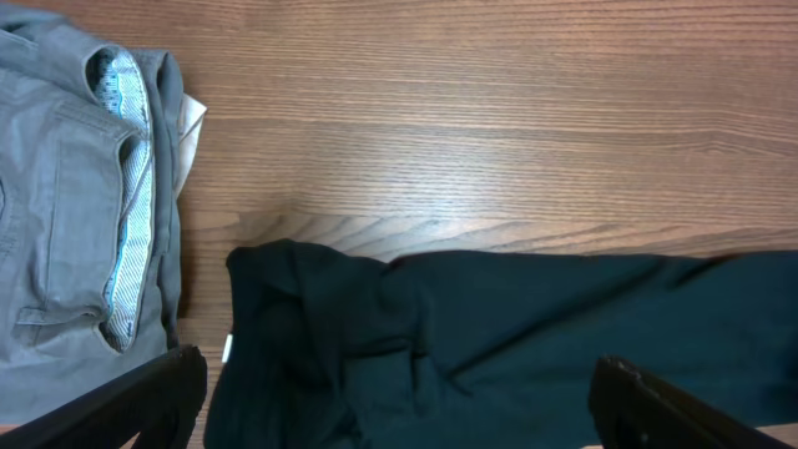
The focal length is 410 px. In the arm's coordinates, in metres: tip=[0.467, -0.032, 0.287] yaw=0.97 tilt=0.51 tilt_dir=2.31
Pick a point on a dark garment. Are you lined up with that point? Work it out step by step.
Dark garment: at (425, 351)
Going straight down, the gripper lands at: (359, 274)
Gap right in the picture ~ 0.063 m
Gap up in the picture ~ -0.071 m
Picture right, in the arm's axes = (cos(yaw), sin(yaw)) = (cos(0.97), sin(0.97)) = (0.565, 0.825)
Picture up, in the arm's axes = (-sin(yaw), cos(yaw)) = (-0.825, 0.565)
Move = gap right * picture right + gap up * picture up = 0.063 * (0.565, 0.825) + (-0.071) * (-0.825, 0.565) = (0.094, 0.012) m
Target = tip + move = (0.467, -0.032) + (0.094, 0.012) = (0.561, -0.020) m
Distance to move = sqrt(0.094**2 + 0.012**2) = 0.095 m
Lined up (within 0.02 m)? 0.095 >= 0.02, so no
